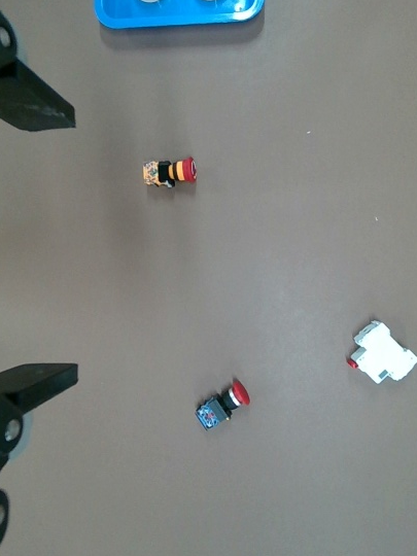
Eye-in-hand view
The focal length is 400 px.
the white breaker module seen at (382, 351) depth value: 557 mm
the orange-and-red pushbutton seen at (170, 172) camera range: 598 mm
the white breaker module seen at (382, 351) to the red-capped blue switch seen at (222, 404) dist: 242 mm
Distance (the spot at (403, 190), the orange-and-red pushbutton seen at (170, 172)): 350 mm
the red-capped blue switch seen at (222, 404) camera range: 596 mm
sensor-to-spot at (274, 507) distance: 607 mm
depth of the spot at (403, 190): 588 mm
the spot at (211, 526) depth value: 618 mm
